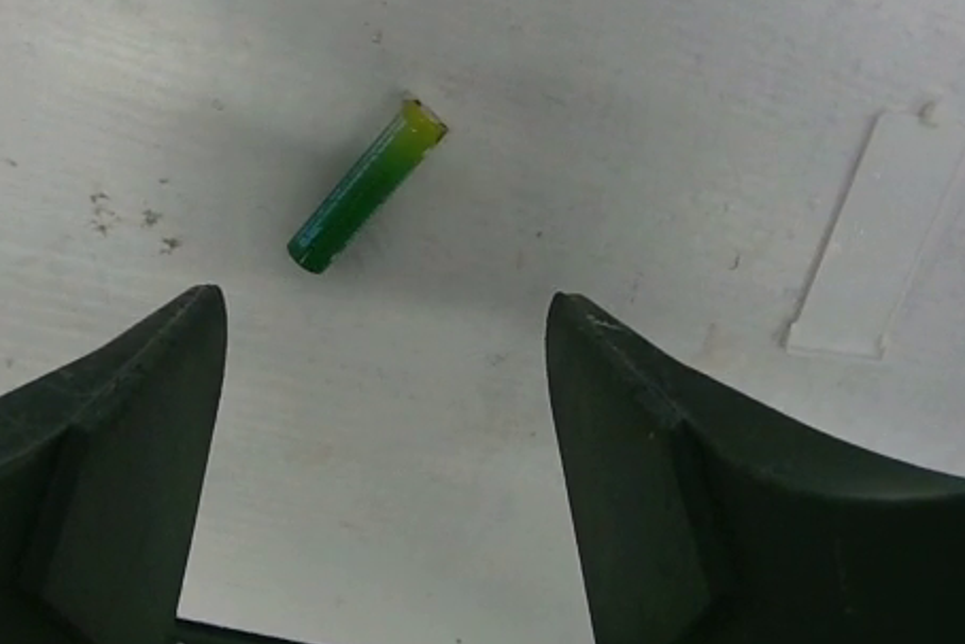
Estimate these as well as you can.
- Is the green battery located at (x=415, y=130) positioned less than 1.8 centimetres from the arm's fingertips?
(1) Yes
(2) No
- 2
